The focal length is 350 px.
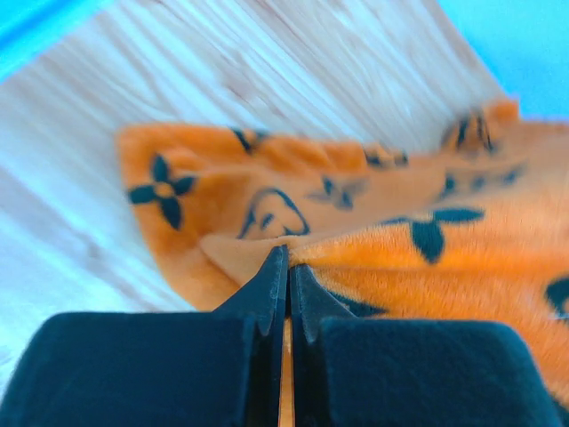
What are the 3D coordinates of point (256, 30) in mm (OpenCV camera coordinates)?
(-29, -164, 304)

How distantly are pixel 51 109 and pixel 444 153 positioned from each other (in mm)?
366

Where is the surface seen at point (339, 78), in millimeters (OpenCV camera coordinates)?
(48, -135, 339)

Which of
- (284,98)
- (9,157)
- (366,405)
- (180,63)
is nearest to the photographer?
(366,405)

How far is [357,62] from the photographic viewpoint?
352 millimetres

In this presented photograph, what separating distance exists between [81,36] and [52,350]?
0.930ft

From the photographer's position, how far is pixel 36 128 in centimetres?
22.6

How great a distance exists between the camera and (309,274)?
116 mm

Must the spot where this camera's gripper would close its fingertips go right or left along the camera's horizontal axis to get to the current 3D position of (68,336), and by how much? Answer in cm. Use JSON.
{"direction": "left", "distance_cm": 2.1}

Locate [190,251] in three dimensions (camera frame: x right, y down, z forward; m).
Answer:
(-0.073, 0.025, 0.254)

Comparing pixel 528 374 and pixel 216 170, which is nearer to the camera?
pixel 528 374

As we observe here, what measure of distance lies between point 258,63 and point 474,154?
0.25 metres

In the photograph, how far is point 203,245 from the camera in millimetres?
249

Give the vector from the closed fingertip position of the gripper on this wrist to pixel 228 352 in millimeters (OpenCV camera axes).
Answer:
(-5, -5, -116)

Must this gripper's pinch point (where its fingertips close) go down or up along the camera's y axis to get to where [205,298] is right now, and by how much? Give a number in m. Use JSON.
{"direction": "down", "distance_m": 0.040}

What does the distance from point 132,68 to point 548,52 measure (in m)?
0.44

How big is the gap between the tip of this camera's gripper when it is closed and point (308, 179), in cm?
16.9

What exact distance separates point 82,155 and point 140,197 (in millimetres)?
47

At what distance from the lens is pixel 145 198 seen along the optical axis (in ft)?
0.81

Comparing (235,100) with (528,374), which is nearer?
(528,374)

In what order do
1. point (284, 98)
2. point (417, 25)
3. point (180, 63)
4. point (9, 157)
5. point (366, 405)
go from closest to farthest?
point (366, 405) < point (9, 157) < point (180, 63) < point (284, 98) < point (417, 25)

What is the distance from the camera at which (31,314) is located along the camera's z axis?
0.703 ft

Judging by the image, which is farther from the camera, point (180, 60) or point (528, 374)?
point (180, 60)

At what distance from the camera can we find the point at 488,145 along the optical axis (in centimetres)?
37.7

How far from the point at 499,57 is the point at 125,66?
42.2 centimetres

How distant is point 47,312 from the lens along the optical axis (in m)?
0.22

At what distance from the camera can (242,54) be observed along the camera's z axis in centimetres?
29.7
